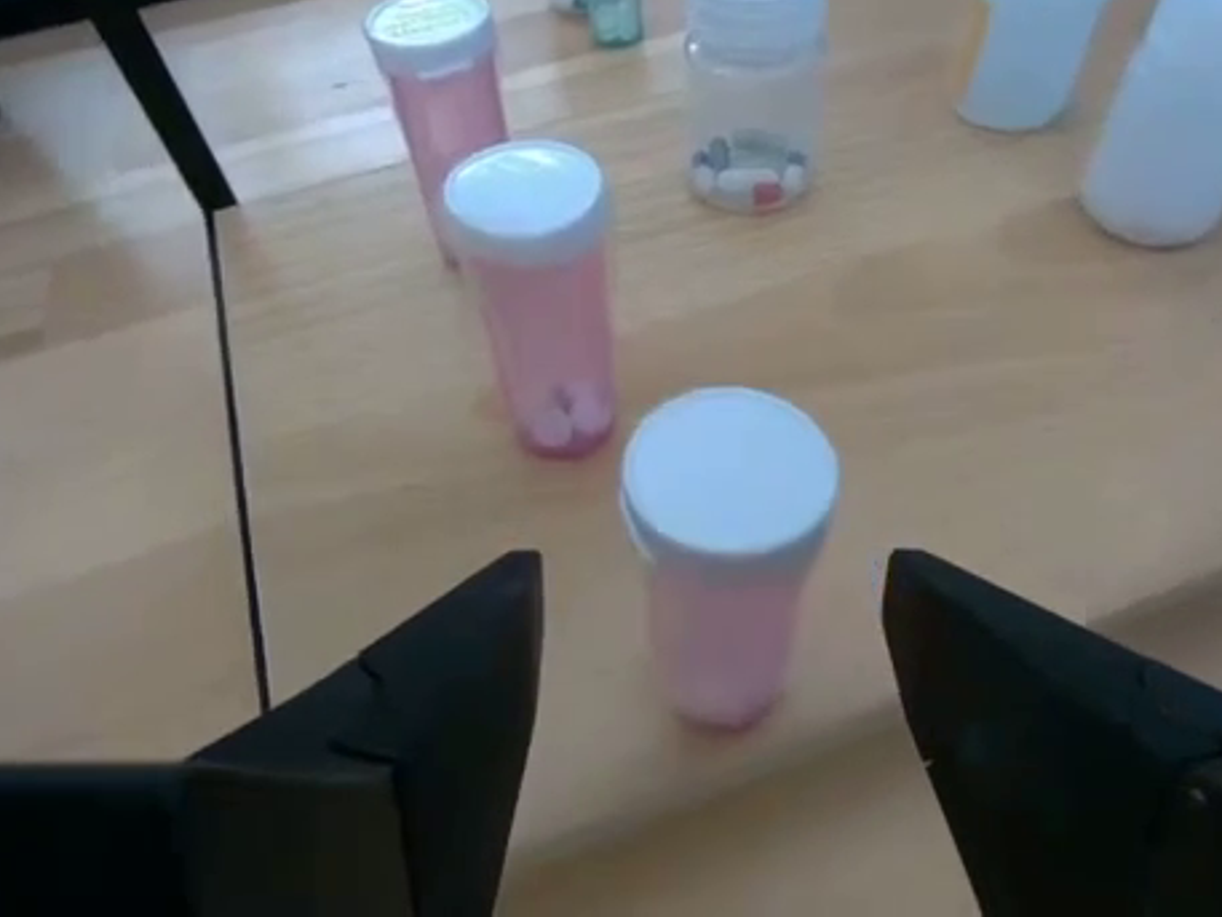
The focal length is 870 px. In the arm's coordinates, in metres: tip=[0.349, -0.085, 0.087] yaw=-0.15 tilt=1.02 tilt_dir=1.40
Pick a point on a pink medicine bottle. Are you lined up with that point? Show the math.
Pink medicine bottle: pixel (728, 557)
Going straight down, the gripper lands at: (703, 593)
Error right in the image ≈ 0.002 m
Error up in the image ≈ -0.001 m
Image right, in the arm's axes = (cos(yaw), sin(yaw)) = (cos(-0.15), sin(-0.15)) = (0.989, -0.149)
Image up, in the arm's axes = (-sin(yaw), cos(yaw)) = (0.149, 0.989)
Move = error right × image right + error up × image up = 0.002 × (0.989, -0.149) + (-0.001) × (0.149, 0.989) = (0.002, -0.001) m
Target = tip + move = (0.349, -0.085) + (0.002, -0.001) = (0.351, -0.086) m
Distance to move = √(0.002² + (-0.001)²) = 0.002 m
Lined up (within 0.02 m)? 0.002 < 0.02, so yes
